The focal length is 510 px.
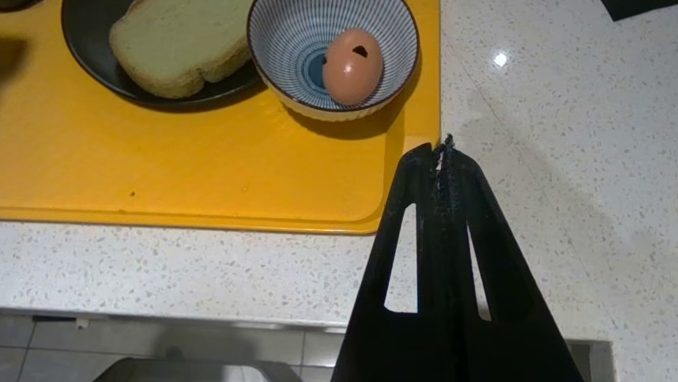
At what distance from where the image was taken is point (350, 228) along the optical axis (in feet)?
1.172

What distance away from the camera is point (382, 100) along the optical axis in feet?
1.095

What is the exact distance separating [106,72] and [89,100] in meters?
0.027

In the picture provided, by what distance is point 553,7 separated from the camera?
437 mm

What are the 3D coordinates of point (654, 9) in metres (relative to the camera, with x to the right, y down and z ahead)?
(0.283, -0.163, 0.432)

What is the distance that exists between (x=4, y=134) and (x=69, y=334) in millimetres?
955

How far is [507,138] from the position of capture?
0.394m

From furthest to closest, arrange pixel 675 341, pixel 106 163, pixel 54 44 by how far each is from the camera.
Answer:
pixel 54 44, pixel 106 163, pixel 675 341

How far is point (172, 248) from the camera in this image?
374 mm

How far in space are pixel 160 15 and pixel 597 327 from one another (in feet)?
1.290

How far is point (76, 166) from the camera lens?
393 mm

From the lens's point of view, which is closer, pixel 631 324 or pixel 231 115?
pixel 631 324

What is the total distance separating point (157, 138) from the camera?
39.8cm

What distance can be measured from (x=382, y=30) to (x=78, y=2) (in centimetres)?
25.1

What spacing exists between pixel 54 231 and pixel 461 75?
327mm

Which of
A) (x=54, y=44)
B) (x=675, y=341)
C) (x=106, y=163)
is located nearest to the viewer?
(x=675, y=341)

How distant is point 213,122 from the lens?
0.401m

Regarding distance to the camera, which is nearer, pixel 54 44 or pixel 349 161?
pixel 349 161

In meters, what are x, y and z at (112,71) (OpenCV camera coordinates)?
(-0.171, -0.091, 0.407)

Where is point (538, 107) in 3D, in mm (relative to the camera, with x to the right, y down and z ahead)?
(162, -68, 403)

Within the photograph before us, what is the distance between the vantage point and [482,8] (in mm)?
439

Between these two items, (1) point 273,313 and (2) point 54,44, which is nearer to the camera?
(1) point 273,313

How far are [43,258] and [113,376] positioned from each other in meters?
0.661
